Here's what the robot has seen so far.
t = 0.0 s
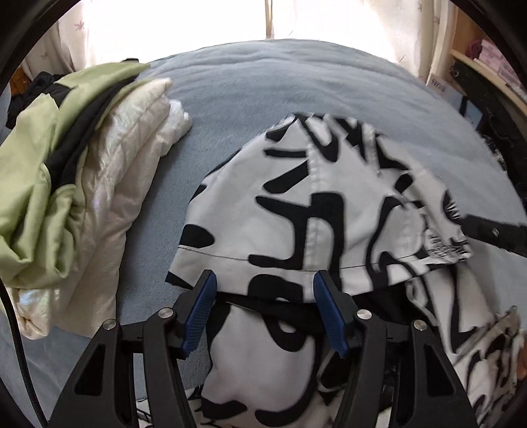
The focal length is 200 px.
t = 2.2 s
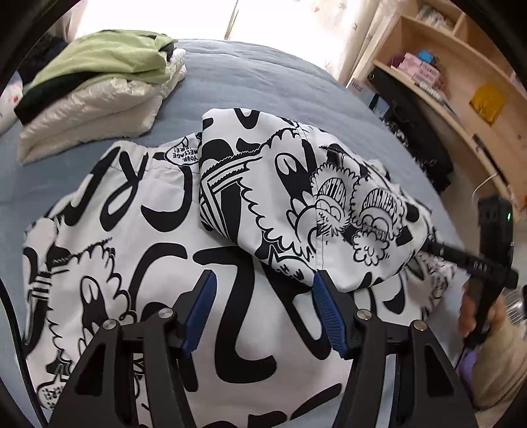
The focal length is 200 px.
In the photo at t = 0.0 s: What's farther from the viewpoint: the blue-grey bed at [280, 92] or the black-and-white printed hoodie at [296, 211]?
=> the blue-grey bed
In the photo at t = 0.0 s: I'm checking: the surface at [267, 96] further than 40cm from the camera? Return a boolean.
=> false
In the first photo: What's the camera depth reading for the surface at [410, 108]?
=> 26.3cm
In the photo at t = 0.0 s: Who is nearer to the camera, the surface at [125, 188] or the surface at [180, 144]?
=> the surface at [125, 188]
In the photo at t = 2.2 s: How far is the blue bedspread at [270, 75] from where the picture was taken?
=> 48.7cm
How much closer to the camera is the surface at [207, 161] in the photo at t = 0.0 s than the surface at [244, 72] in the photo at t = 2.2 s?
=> 26.0cm
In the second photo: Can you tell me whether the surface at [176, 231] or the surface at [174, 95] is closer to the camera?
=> the surface at [176, 231]
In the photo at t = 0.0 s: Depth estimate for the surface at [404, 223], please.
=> 15.0cm
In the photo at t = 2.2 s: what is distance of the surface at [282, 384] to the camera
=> 12.9cm
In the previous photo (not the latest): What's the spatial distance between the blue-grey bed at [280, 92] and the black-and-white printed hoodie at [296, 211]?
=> 19.8cm
